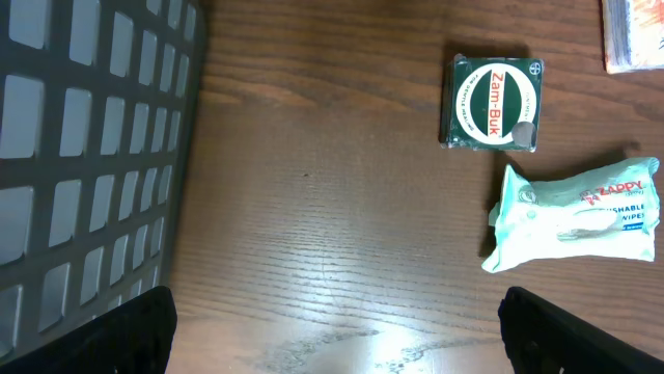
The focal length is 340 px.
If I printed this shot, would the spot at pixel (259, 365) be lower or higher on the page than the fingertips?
In the shot, the spot at pixel (259, 365) appears lower than the fingertips.
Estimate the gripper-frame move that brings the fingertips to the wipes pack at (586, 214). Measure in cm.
In the gripper's own frame, the offset from the fingertips to the wipes pack at (586, 214) is 17.1 cm right, 4.3 cm down and 12.3 cm forward.
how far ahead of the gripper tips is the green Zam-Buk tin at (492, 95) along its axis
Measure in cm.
In the pointing direction, the distance still to close between the jaws and the green Zam-Buk tin at (492, 95) is 16.6 cm.
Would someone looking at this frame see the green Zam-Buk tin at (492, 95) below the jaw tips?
Nope.
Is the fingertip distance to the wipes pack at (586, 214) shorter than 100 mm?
nope
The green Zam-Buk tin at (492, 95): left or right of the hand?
For alignment with the green Zam-Buk tin at (492, 95), the direction of travel is right.
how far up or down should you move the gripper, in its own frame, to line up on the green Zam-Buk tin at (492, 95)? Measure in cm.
The gripper's vertical error to the green Zam-Buk tin at (492, 95), expressed in its own frame, is 2.8 cm up.
